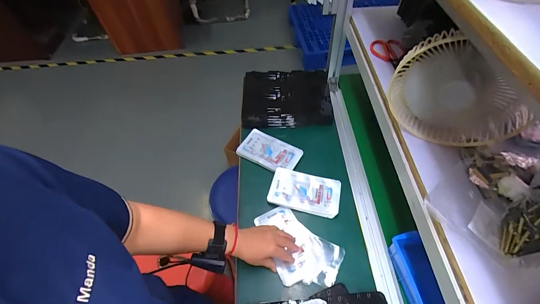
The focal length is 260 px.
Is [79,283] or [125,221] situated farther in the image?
[125,221]

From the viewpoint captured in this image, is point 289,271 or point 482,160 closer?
point 482,160

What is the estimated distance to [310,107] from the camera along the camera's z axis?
2.633ft

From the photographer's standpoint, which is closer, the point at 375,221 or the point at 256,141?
the point at 375,221

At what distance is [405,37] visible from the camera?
1.884ft

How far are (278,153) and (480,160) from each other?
44.9 centimetres

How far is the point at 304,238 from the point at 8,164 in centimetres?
52.8

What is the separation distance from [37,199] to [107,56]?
2.537 metres

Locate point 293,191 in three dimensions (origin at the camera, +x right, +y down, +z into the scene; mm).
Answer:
(61, 100, 672)

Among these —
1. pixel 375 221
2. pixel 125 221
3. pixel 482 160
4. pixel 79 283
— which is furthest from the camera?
pixel 375 221

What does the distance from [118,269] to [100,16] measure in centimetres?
224.6

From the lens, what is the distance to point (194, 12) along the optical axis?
232.4 cm

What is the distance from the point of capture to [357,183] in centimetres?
70.3

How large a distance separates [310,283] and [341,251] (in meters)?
0.098

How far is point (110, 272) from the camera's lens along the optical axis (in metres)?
0.247

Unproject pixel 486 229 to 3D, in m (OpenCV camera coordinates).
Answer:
(0.304, 0.109, 0.371)

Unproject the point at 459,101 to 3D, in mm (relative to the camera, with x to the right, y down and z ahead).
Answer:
(292, -78, 408)

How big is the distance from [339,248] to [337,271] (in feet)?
0.155

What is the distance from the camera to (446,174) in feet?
1.402

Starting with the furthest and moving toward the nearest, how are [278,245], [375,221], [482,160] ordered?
[375,221], [278,245], [482,160]

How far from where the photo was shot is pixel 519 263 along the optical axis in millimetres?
350

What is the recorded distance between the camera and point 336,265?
0.577 metres

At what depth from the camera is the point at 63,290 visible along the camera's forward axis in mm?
201
